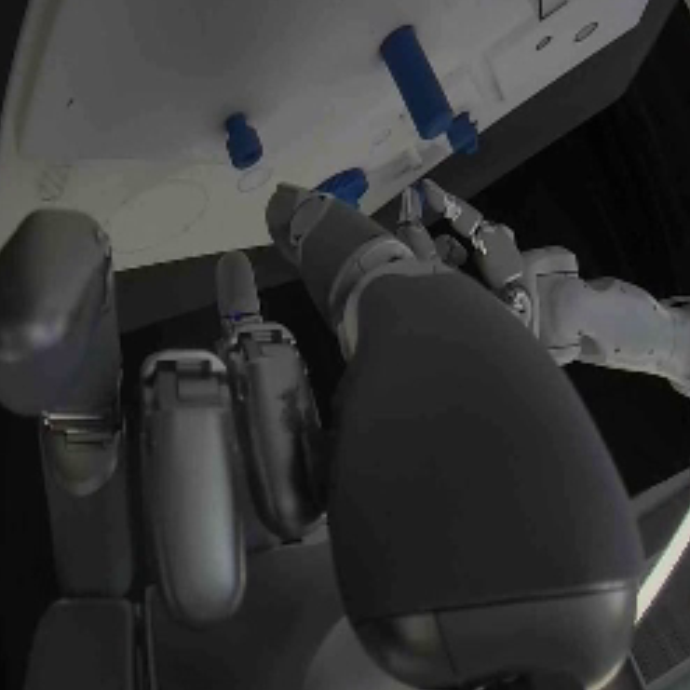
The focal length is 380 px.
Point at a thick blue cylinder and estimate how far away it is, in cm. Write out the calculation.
Pixel: (403, 57)
Edges: (393, 34), (440, 132)
Apparent size = sqrt((440 - 393)^2 + (132 - 34)^2) = 109 px
Actual size ≈ 3.8 cm
Depth = focal length * actual size / apparent size = 380 * 3.8 / 109 = 13.2 cm
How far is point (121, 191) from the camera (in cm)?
15.3
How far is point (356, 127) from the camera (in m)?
0.22
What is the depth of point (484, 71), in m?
0.23
